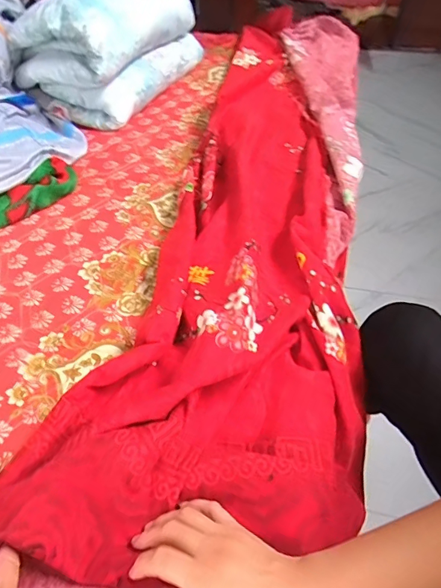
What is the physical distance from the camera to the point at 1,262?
0.652 meters

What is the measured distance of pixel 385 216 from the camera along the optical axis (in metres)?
1.494

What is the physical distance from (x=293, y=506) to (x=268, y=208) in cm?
45.2

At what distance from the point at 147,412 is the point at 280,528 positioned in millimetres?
165

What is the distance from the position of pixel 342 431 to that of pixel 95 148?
0.708 metres

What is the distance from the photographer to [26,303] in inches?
23.38

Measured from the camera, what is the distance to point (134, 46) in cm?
87.0

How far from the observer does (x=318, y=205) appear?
675 mm

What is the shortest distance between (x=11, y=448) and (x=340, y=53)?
3.604ft

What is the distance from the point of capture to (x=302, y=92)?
3.112 feet

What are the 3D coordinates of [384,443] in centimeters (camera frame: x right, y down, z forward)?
(30.3, 27.9, 79.7)

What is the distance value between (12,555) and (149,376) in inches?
8.37

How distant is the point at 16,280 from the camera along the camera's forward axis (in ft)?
2.050

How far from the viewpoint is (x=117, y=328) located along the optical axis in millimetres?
571

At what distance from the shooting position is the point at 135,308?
1.935 ft

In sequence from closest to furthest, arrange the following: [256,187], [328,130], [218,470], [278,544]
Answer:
[278,544], [218,470], [256,187], [328,130]

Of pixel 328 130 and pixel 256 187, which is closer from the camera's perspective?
pixel 256 187

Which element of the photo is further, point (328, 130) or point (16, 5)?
point (16, 5)

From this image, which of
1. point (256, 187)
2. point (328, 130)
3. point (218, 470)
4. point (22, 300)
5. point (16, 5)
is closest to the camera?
point (218, 470)

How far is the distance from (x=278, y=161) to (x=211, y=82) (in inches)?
14.51

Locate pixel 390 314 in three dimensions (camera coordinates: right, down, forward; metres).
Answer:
(0.231, 0.028, 0.589)

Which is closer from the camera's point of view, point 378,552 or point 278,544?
point 378,552

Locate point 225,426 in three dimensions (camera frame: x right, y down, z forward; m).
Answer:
(0.005, 0.148, 0.471)
